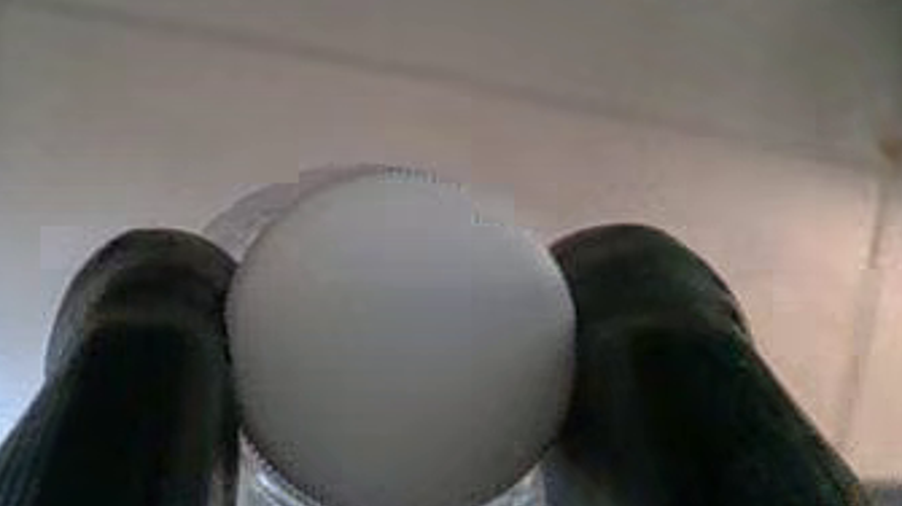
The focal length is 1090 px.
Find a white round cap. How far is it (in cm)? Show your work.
Location: (397, 321)
Endpoints: (232, 348), (572, 348)
Size in the image = 572 − 232 = 340 px
Actual size ≈ 2.6 cm
Distance = focal length × actual size ÷ size in the image = 1090 × 2.6 ÷ 340 = 8.3 cm
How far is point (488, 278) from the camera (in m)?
0.09
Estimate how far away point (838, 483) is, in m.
0.07
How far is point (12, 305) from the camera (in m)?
0.62
